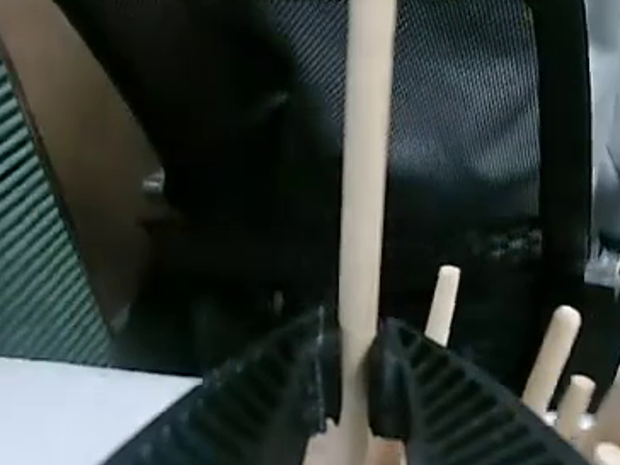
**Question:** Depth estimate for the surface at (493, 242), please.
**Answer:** 26.7 inches.

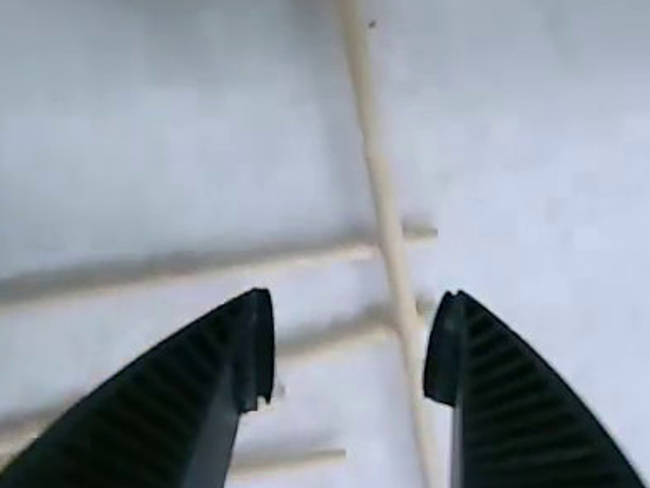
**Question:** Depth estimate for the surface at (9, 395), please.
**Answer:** 7.1 inches.

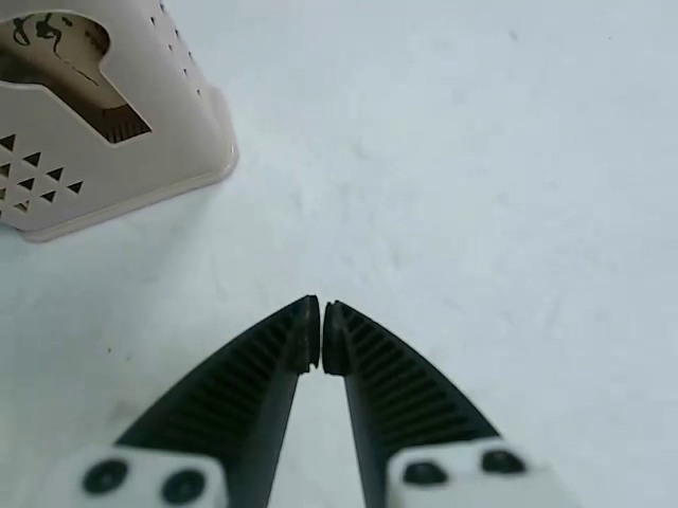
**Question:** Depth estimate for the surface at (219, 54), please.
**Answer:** 12.7 inches.

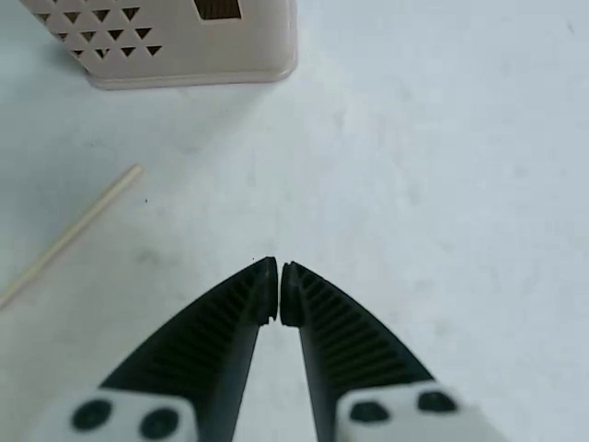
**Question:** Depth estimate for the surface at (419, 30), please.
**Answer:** 11.0 inches.

